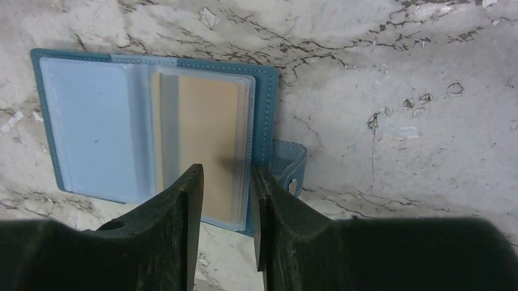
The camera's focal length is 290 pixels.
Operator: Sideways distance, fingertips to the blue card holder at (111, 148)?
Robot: 3.0in left, roughly.
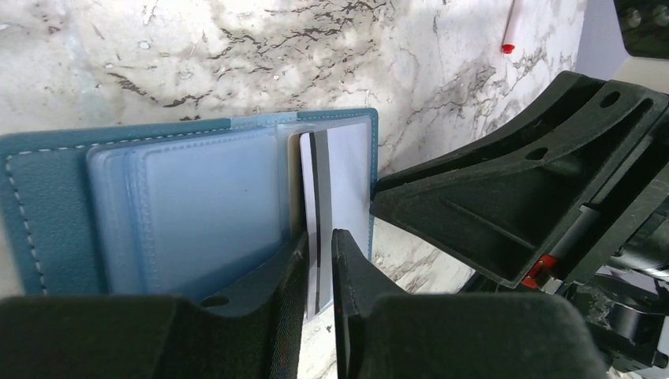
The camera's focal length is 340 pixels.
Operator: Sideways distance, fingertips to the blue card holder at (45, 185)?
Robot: 2.8in left, roughly.
